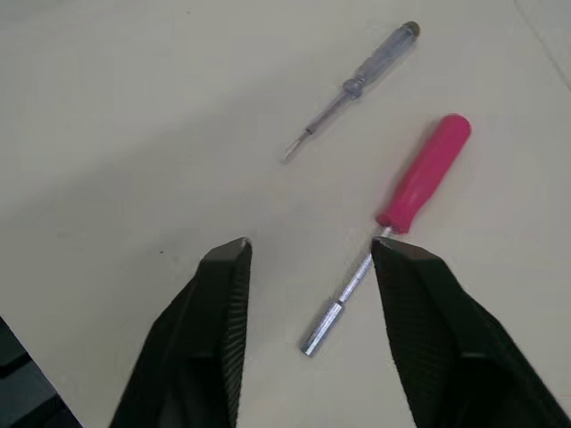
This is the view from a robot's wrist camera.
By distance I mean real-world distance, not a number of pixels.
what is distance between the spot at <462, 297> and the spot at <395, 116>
6.9 inches
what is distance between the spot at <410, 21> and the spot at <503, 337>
8.9 inches
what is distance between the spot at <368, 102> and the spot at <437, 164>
2.2 inches
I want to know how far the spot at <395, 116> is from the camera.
8.6 inches
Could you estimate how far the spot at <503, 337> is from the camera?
2.5 inches
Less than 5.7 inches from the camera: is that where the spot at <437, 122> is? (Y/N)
N
